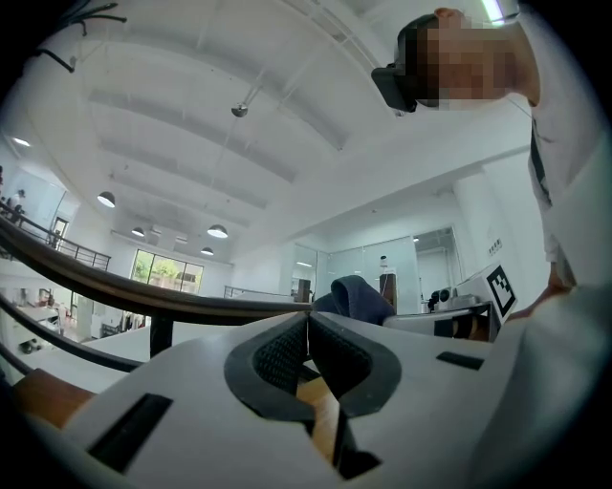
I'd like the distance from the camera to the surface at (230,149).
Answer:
312.7 cm
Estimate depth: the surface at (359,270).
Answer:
505.3 cm
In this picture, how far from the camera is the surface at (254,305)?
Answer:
42.8 cm
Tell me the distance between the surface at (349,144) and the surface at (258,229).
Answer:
429.2 cm
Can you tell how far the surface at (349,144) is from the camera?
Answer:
310.5 cm
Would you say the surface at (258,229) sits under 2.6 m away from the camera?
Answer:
no
